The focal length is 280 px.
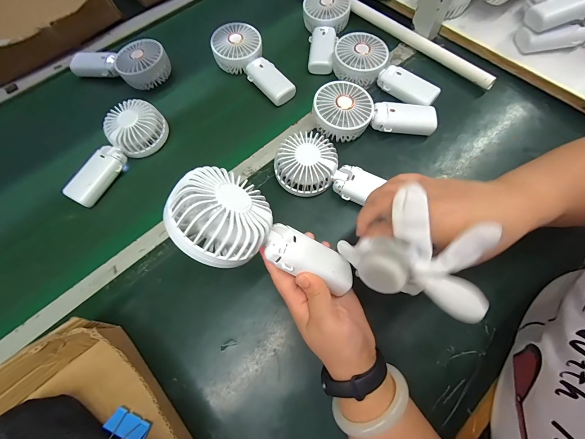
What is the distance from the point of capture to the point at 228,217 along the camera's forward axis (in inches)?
8.79

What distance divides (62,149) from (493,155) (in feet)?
2.196

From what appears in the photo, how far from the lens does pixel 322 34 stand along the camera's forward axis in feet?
1.636

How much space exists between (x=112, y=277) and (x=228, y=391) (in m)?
0.209

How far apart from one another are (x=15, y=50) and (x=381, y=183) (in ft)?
2.218

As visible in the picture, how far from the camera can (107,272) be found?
14.48 inches

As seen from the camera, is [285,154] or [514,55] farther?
[514,55]

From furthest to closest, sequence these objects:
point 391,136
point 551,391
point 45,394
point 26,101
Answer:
point 26,101 > point 391,136 > point 45,394 > point 551,391

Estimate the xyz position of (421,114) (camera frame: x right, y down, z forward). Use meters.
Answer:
(0.193, -0.156, 0.414)

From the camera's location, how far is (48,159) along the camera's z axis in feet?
1.410

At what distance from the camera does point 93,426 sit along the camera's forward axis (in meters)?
0.279

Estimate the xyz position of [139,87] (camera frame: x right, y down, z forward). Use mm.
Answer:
(-270, -233, 490)

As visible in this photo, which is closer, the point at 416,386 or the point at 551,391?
the point at 551,391

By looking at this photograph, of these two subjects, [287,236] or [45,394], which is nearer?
[287,236]

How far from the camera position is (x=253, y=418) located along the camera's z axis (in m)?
0.302

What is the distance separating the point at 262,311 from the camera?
0.344 m

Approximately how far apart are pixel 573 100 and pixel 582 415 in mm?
474

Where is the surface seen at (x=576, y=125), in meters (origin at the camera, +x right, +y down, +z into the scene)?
(0.442, -0.147, 0.432)

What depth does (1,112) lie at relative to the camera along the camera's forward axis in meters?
0.483

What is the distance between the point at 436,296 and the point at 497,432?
210 millimetres

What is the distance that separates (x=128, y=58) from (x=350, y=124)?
39.8 centimetres

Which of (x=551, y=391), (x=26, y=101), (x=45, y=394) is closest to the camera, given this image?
(x=551, y=391)

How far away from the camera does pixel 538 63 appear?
448 millimetres
